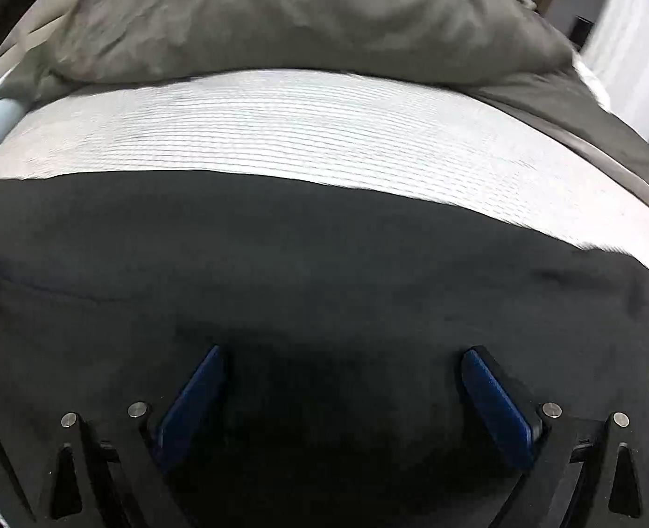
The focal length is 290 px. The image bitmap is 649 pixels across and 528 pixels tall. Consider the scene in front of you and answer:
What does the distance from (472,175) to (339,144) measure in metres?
0.123

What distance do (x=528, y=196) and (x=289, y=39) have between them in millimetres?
331

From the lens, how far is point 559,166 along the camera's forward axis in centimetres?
28.1

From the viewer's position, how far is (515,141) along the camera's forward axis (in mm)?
294

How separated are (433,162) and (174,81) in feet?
1.224

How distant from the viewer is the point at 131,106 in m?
0.289

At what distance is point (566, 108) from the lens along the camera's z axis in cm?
28.8

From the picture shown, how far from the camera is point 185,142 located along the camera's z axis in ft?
0.760

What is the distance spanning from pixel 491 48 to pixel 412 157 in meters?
0.248

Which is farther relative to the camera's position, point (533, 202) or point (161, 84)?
point (161, 84)

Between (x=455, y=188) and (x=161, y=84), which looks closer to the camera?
(x=455, y=188)

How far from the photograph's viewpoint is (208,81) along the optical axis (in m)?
0.306

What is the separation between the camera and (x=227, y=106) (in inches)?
10.67

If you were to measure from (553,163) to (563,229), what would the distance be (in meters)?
0.145

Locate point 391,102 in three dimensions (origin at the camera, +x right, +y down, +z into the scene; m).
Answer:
(0.076, -0.192, 0.296)

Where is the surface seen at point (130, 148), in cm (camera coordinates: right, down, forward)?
(-20.0, -11.6, 22.8)

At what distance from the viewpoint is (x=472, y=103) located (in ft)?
1.061

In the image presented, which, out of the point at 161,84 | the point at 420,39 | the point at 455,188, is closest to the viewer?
the point at 455,188

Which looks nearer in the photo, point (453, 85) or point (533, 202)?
point (533, 202)

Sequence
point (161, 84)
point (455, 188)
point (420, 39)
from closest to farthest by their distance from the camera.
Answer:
point (455, 188) < point (420, 39) < point (161, 84)

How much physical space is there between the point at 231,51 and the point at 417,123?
0.852 feet

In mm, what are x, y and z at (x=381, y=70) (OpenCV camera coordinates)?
(70, -254, 310)

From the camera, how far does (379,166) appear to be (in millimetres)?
216
